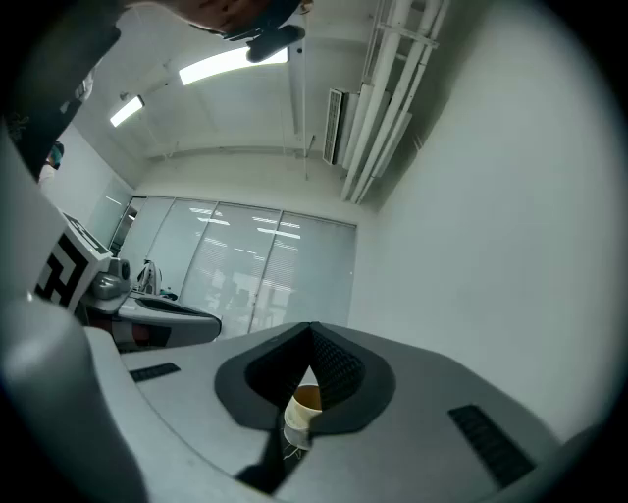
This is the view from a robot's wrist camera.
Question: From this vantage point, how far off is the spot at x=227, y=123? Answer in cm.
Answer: Around 180.8 cm.

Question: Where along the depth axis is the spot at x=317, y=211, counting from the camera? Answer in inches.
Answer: Close to 80.6 in.

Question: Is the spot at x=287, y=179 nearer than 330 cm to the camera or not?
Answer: Yes

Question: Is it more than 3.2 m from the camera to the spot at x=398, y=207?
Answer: No

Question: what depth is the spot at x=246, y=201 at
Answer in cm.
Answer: Around 205.8 cm.

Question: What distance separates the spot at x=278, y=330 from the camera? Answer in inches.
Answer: It's about 3.6 in away.

